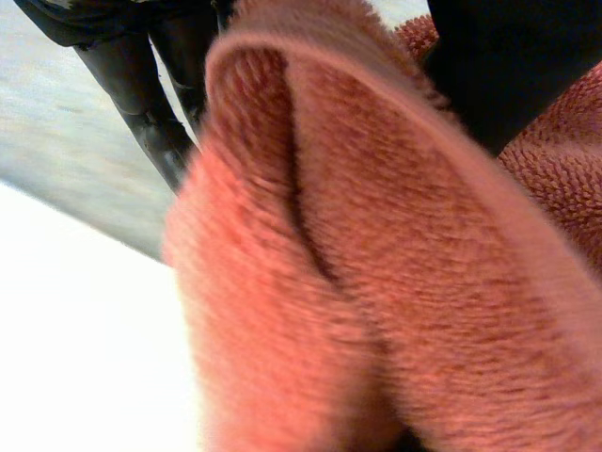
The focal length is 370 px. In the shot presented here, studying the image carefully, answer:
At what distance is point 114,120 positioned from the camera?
1.695 feet

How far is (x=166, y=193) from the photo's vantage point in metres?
0.505

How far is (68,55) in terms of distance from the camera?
52.0 cm
